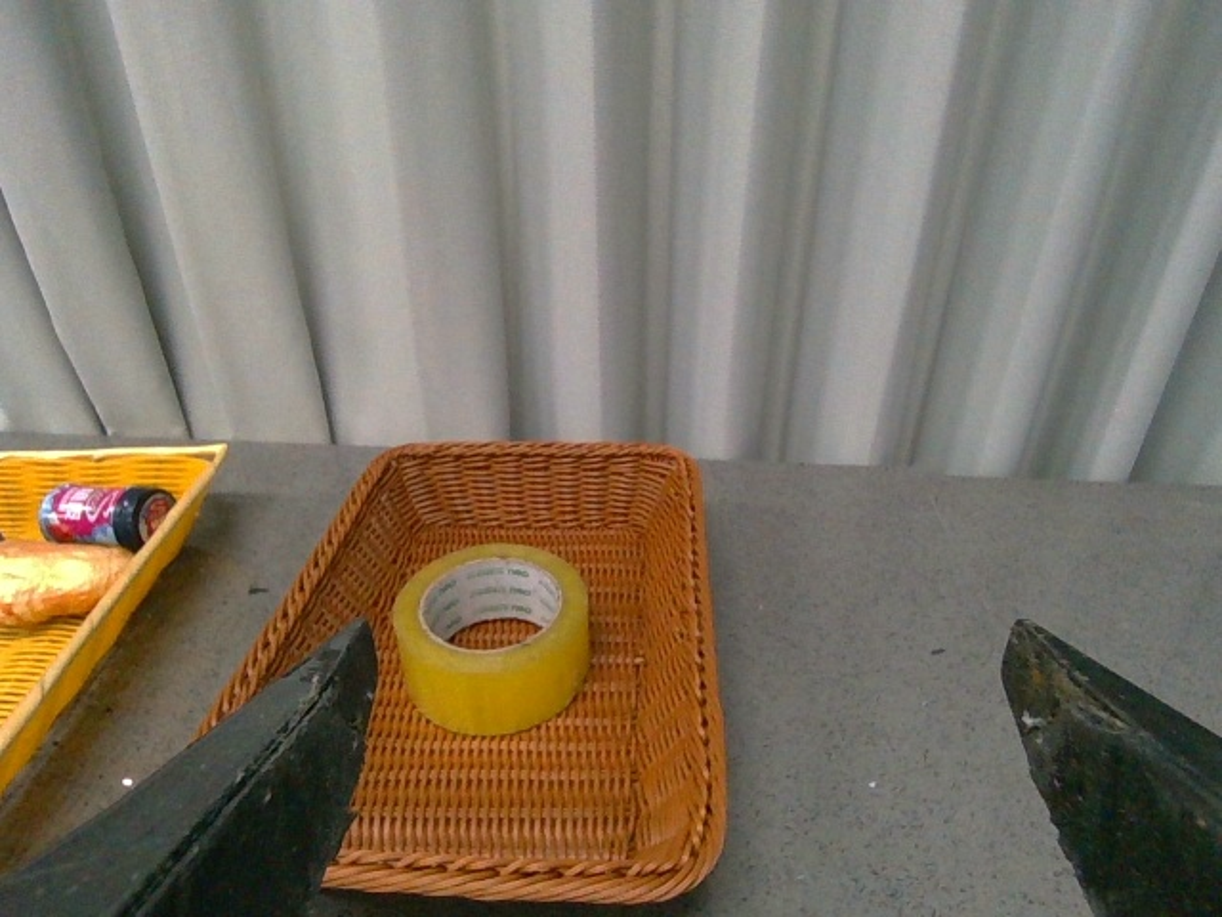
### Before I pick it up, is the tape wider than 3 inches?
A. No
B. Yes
B

